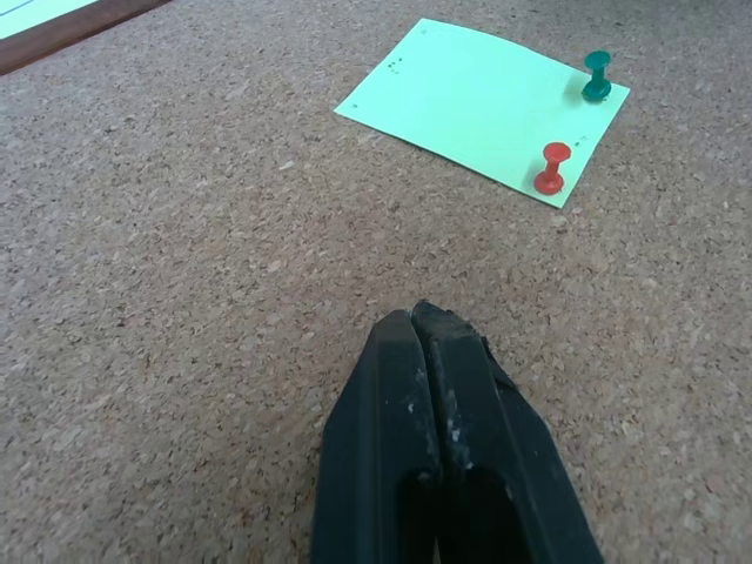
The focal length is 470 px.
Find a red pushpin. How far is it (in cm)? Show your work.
Position in the image: (549, 181)
Opposite edges: (545, 194), (561, 143)
Size in the image = √((561 - 545)² + (194 - 143)²) = 53 px
True size ≈ 1.5 cm
Distance from the camera = focal length × true size / size in the image = 470 × 1.5 / 53 = 13.3 cm
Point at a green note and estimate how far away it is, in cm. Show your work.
Position in the image: (476, 99)
Opposite edges: (385, 59), (593, 148)
Size in the image = √((593 - 385)² + (148 - 59)²) = 226 px
True size ≈ 7.8 cm
Distance from the camera = focal length × true size / size in the image = 470 × 7.8 / 226 = 16.2 cm
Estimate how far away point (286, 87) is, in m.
0.16
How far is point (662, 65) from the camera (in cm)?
16.4
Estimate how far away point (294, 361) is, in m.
0.10
